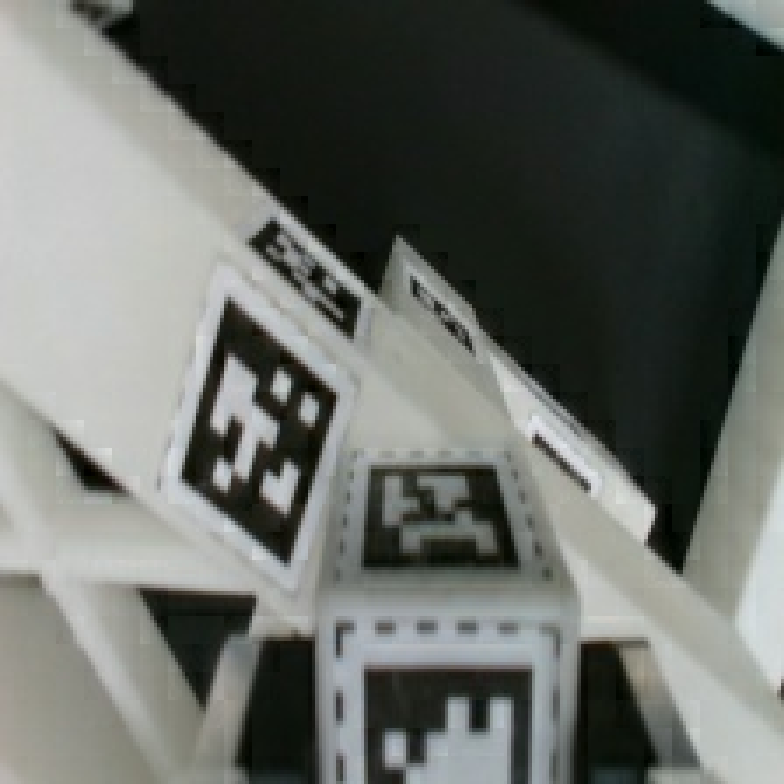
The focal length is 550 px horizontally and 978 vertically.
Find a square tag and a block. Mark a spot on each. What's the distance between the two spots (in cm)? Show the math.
Square tag: at (264, 418), depth ≈ 9.2 cm
Block: at (446, 635), depth ≈ 6.1 cm
Offset in the image plane ≈ 3.0 cm
Depth offset = 9.2 - 6.1 = 3.1 cm
Total distance = √(offset in the image plane² + depth offset²) = √(3.0² + 3.1²) = 4.3 cm
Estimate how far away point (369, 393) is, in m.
0.09
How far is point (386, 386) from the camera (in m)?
0.09
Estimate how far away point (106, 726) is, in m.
0.11
